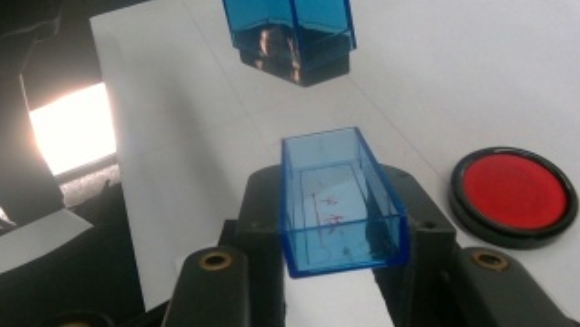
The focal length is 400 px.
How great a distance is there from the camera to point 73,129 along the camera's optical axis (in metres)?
1.135

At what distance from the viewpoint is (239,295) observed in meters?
0.061

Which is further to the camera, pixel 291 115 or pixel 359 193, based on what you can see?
pixel 291 115

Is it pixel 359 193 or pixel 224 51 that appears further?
pixel 224 51

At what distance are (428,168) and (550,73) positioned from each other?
0.472 feet

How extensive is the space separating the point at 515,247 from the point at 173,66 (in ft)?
1.039

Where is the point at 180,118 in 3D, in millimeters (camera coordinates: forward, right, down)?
(325, -89, -36)

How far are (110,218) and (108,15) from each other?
10.80 inches

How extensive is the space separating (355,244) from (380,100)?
25.2cm

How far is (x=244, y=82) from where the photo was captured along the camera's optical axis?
1.141 ft

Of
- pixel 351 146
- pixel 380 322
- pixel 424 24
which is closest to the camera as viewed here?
pixel 351 146

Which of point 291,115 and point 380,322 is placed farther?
point 291,115

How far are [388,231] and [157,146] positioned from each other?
26.4 cm

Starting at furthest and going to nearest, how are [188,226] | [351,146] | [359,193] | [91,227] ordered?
[91,227] → [188,226] → [351,146] → [359,193]

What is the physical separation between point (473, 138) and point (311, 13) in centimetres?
20.5

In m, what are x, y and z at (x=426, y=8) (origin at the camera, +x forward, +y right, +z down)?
(0.394, 0.135, -0.154)

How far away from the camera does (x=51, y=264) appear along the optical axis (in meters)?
0.267

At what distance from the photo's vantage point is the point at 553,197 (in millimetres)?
224

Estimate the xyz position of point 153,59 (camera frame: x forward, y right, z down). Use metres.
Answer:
(0.388, -0.133, -0.102)

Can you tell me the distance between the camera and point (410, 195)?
3.41 inches

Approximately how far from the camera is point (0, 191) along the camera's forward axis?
1.397 ft

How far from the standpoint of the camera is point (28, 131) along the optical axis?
410 mm

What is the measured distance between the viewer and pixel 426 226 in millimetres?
75
